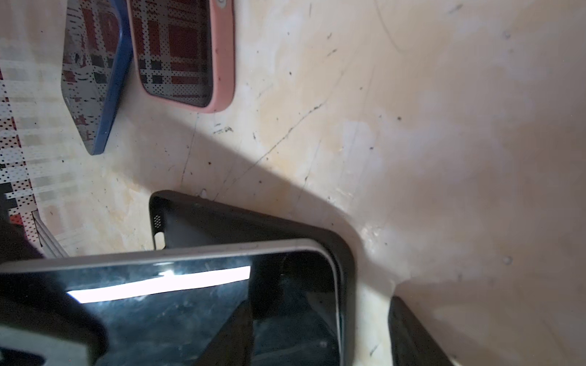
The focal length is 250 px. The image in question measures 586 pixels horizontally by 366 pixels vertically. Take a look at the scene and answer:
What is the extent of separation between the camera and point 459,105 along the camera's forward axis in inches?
2.57

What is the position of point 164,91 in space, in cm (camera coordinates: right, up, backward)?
(-6.9, 4.7, -14.0)

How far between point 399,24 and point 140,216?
23.4 centimetres

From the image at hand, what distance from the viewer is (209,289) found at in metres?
0.102

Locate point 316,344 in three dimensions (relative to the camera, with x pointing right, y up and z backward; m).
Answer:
(0.010, -0.064, -0.105)

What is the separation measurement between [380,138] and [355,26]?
0.036 m

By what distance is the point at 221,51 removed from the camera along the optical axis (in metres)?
0.108

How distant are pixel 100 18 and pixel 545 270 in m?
0.248

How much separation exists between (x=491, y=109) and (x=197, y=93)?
0.118 m

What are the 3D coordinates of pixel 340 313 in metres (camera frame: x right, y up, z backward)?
(0.020, -0.049, -0.098)

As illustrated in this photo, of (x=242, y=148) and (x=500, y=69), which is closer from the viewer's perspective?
(x=500, y=69)

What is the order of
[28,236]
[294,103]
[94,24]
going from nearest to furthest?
[294,103] → [94,24] → [28,236]

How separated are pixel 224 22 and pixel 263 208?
80mm

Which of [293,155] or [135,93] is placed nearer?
[293,155]

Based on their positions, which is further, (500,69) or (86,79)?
(86,79)

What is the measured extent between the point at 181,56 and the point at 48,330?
11.8 centimetres

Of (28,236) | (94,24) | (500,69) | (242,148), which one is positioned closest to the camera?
(500,69)

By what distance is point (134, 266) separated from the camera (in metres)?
0.102

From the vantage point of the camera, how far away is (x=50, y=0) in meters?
0.234

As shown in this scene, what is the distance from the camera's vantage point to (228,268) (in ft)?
0.327

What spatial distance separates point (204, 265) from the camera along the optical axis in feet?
0.328

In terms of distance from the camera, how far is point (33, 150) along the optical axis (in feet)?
1.354

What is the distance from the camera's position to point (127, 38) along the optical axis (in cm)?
15.5
